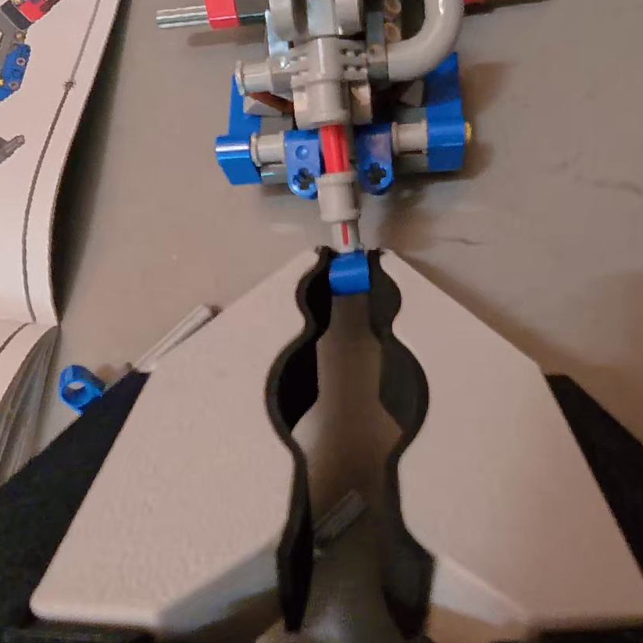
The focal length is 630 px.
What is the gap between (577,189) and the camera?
14.8 cm

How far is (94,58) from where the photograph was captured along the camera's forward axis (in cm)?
18.3

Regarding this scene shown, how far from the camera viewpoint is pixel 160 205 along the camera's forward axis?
173 millimetres

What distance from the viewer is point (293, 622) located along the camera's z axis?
0.397 feet

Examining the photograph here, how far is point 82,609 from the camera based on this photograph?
65mm

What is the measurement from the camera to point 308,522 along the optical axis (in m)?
0.078

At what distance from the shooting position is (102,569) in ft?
0.227
